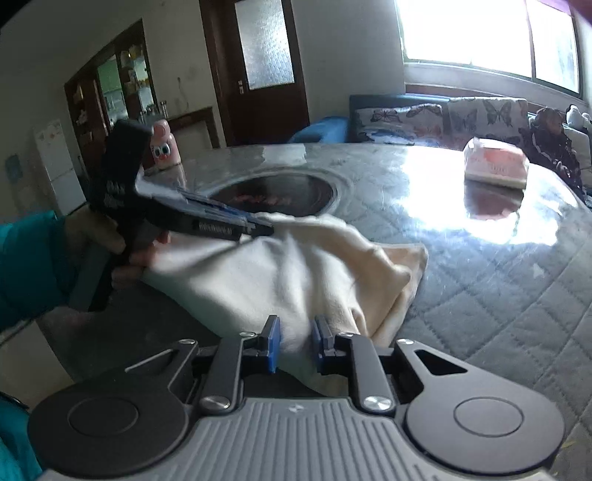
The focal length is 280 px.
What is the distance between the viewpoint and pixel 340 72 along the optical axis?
1738mm

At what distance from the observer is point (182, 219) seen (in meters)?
0.198

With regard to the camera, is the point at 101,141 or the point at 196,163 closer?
the point at 196,163

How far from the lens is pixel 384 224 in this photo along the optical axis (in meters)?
0.314

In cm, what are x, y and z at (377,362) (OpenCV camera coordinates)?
(2.4, 3.2, 7.6)

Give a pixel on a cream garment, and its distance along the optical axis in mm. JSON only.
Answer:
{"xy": [296, 274], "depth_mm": 211}

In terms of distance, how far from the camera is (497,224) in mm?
281

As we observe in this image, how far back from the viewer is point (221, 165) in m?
0.641

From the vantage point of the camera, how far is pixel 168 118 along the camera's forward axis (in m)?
2.221

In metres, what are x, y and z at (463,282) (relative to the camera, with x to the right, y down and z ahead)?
(0.152, 0.024, 0.217)

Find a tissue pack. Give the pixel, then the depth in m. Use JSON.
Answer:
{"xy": [496, 163], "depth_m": 0.355}

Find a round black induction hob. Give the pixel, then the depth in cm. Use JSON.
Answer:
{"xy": [281, 194], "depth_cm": 43.7}

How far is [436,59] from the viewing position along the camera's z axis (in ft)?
6.105

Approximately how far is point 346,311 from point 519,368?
141 mm

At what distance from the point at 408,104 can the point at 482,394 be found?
2024 mm

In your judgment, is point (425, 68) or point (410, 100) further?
point (425, 68)

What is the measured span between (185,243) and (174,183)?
16.06 inches

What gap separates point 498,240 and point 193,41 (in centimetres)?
286.6

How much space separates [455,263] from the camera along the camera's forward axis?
0.238 m

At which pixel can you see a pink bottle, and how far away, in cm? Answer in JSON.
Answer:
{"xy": [165, 146], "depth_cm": 71.4}

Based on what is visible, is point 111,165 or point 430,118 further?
point 430,118
